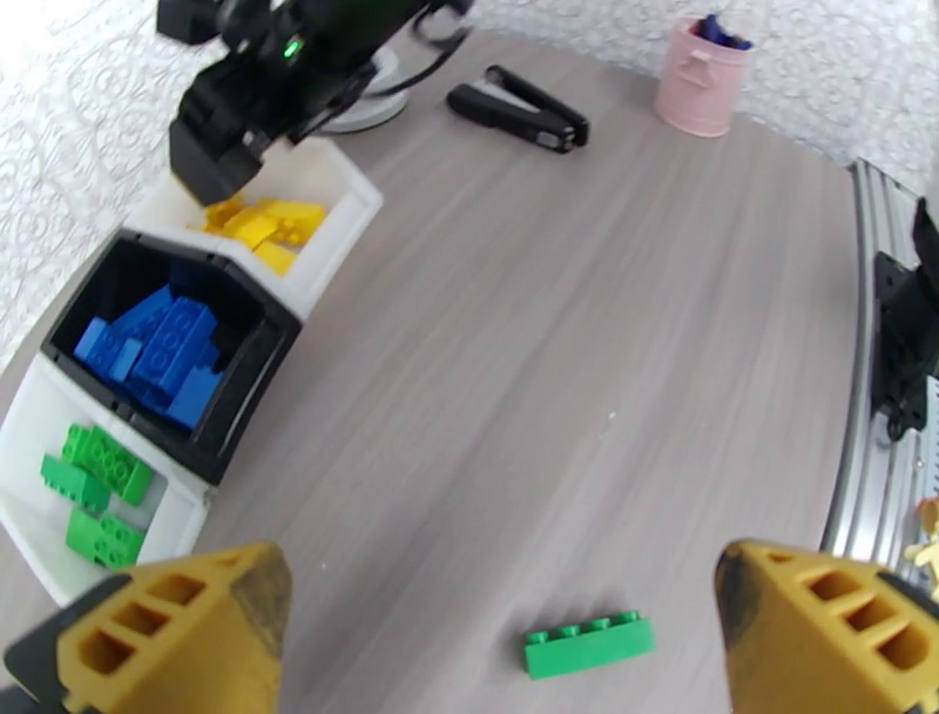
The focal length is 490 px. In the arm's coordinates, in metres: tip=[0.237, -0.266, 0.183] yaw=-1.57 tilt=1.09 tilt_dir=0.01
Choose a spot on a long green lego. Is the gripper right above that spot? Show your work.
Long green lego: at (598, 642)
Spot straight below the gripper: (495, 616)
Error right in the image ≈ 0.050 m
Error up in the image ≈ -0.018 m
Image right, in the arm's axes = (cos(yaw), sin(yaw)) = (cos(-1.57), sin(-1.57)) = (0.001, -1.000)
Image up, in the arm's axes = (-sin(yaw), cos(yaw)) = (1.000, 0.001)
Move = error right × image right + error up × image up = 0.050 × (0.001, -1.000) + (-0.018) × (1.000, 0.001) = (-0.018, -0.050) m
Target = tip + move = (0.237, -0.266) + (-0.018, -0.050) = (0.219, -0.316) m
Length of the move = √((-0.018)² + (-0.050)²) = 0.053 m
Lined up (within 0.02 m)? 0.053 ≥ 0.02, so no
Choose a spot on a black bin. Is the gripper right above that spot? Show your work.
Black bin: at (256, 332)
Spot straight below the gripper: (495, 616)
Error right in the image ≈ -0.148 m
Error up in the image ≈ 0.150 m
Image right, in the arm's axes = (cos(yaw), sin(yaw)) = (cos(-1.57), sin(-1.57)) = (0.001, -1.000)
Image up, in the arm's axes = (-sin(yaw), cos(yaw)) = (1.000, 0.001)
Move = error right × image right + error up × image up = -0.148 × (0.001, -1.000) + 0.150 × (1.000, 0.001) = (0.150, 0.148) m
Target = tip + move = (0.237, -0.266) + (0.150, 0.148) = (0.387, -0.118) m
Length of the move = √(0.150² + 0.148²) = 0.211 m
Lined up (within 0.02 m)? 0.211 ≥ 0.02, so no
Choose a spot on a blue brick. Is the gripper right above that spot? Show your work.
Blue brick: at (168, 358)
Spot straight below the gripper: (495, 616)
Error right in the image ≈ -0.217 m
Error up in the image ≈ 0.131 m
Image right, in the arm's axes = (cos(yaw), sin(yaw)) = (cos(-1.57), sin(-1.57)) = (0.001, -1.000)
Image up, in the arm's axes = (-sin(yaw), cos(yaw)) = (1.000, 0.001)
Move = error right × image right + error up × image up = -0.217 × (0.001, -1.000) + 0.131 × (1.000, 0.001) = (0.131, 0.217) m
Target = tip + move = (0.237, -0.266) + (0.131, 0.217) = (0.368, -0.049) m
Length of the move = √(0.131² + 0.217²) = 0.253 m
Lined up (within 0.02 m)? 0.253 ≥ 0.02, so no
